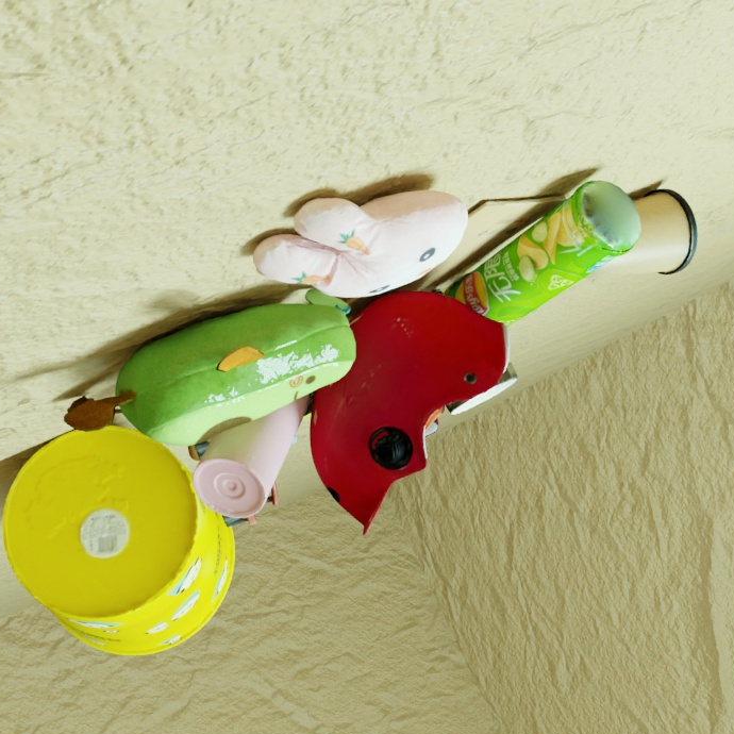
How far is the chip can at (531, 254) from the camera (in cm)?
92.4
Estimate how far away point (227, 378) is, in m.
0.724
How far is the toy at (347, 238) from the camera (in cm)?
67.7
